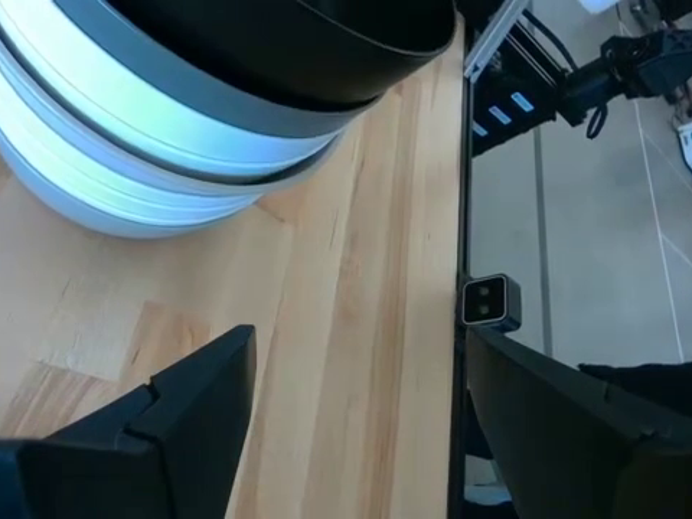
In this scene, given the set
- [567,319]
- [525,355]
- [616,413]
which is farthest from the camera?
[567,319]

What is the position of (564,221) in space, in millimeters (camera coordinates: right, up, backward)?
(1266, 221, -2783)

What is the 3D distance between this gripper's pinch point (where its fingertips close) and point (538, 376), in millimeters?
42

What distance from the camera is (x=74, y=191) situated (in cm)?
19.0

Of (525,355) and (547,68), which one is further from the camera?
(547,68)

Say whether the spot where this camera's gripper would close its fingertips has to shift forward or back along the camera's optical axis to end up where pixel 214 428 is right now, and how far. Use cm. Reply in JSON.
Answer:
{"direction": "back", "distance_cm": 3.5}

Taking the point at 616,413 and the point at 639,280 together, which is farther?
the point at 639,280

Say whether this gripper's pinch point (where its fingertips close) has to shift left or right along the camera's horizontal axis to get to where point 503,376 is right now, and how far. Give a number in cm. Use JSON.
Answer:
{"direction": "right", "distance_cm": 2.6}

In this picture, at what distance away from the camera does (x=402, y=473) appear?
1.206 ft

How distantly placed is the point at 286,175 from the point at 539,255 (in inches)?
100.27

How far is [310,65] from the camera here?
135 mm

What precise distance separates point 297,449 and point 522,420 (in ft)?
0.846

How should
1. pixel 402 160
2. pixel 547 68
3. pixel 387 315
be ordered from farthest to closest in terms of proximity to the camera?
pixel 547 68, pixel 402 160, pixel 387 315

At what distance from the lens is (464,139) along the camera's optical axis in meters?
0.567

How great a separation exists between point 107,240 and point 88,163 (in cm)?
10.8

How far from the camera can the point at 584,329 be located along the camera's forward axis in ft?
8.509

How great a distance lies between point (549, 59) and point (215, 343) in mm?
816

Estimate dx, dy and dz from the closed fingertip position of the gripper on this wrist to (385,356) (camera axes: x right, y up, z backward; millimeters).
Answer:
(28, -60, -278)

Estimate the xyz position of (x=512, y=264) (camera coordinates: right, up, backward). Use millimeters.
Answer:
(815, -26, -2340)

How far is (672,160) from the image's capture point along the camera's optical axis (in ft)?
13.705

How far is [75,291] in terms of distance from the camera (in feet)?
0.811

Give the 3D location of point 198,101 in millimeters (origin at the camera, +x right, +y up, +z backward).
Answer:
(-44, 47, -138)

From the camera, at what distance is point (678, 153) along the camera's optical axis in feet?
14.144

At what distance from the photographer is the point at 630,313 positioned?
2.996 meters

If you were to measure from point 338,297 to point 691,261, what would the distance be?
4402mm

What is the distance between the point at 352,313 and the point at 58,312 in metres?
0.209

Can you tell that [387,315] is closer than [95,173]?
No
